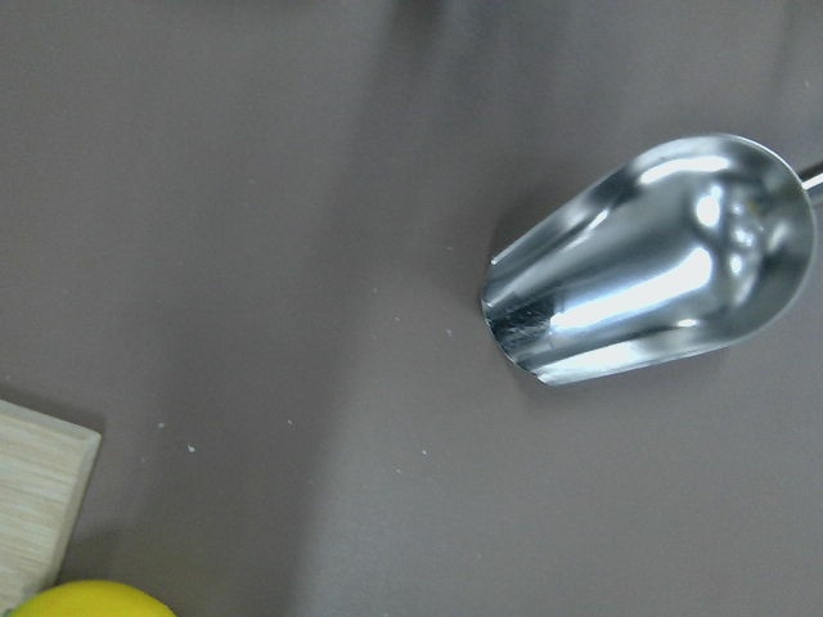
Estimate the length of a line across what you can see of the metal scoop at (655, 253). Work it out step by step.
Physical span: about 9.5 cm
Edges: (632, 160), (681, 356)
Apparent span = sqrt((681 - 632)^2 + (356 - 160)^2) = 202 px
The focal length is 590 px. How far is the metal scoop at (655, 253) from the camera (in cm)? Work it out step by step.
Depth = focal length * physical span / apparent span = 590 * 9.5 / 202 = 27.7 cm
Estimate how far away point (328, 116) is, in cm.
30.1
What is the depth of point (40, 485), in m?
0.288
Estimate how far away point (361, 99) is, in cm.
30.1
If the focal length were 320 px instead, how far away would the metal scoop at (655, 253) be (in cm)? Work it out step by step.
Depth = focal length * physical span / apparent span = 320 * 9.5 / 202 = 15.0 cm
